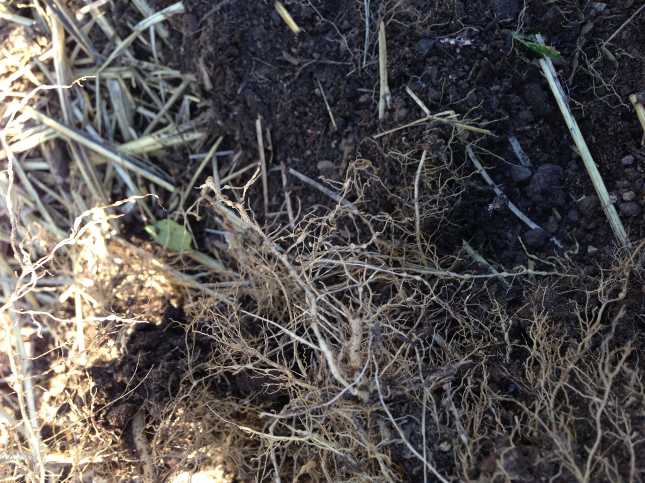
In camera coordinates, the small green leaf fragment at pixel (536, 46) has a depth of 26.0 cm.
The estimated depth of the broken straw stem at pixel (584, 151) from the camera is 25.6 cm.
Between the broken straw stem at pixel (584, 151) and the small green leaf fragment at pixel (536, 46), the distance is 4.5 cm.
Pixel (543, 65) is at a depth of 26.2 cm.
Pixel (228, 255) lies at roughly 29.6 cm from the camera.
Pixel (419, 258) appears at a camera distance of 25.9 cm.
